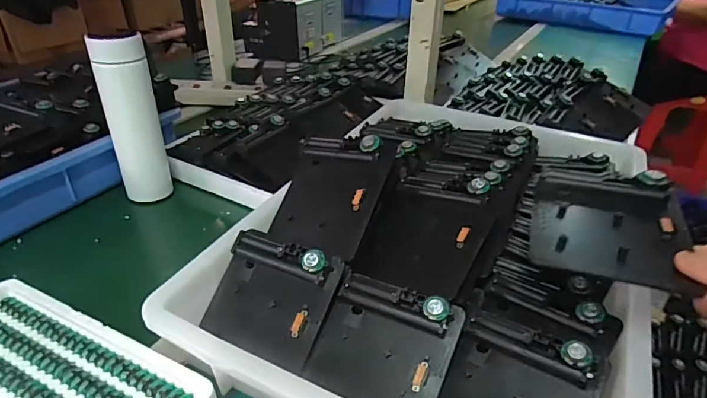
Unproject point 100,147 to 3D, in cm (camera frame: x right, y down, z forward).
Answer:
(-35.1, -7.0, 61.9)

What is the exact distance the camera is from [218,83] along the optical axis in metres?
0.98

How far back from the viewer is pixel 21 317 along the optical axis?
41.4cm

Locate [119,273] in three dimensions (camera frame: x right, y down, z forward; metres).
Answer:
(-0.350, 0.112, 0.653)

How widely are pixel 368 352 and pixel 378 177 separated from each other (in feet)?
0.56

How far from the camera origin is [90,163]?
24.24 inches

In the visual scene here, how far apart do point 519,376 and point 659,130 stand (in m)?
2.40

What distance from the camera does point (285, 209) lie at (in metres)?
0.48

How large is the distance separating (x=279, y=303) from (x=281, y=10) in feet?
3.29

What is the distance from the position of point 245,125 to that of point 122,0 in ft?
6.61

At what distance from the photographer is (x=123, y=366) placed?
36.2cm

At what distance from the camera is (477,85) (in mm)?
921

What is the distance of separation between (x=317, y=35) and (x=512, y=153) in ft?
2.98

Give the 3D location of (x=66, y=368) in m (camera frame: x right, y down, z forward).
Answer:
(-0.242, 0.143, 0.360)

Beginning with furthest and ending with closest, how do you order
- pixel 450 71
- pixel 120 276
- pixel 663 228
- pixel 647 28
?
pixel 647 28 → pixel 450 71 → pixel 120 276 → pixel 663 228

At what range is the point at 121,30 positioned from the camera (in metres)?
2.30

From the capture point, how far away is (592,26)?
1.67 metres

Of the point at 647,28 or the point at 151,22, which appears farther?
the point at 151,22

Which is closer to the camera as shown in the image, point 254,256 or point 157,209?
point 254,256

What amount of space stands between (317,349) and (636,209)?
0.935ft

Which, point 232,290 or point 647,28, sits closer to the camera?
point 232,290

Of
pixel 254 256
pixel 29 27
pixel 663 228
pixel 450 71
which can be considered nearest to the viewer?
pixel 663 228

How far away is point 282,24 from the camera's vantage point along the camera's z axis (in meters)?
1.23
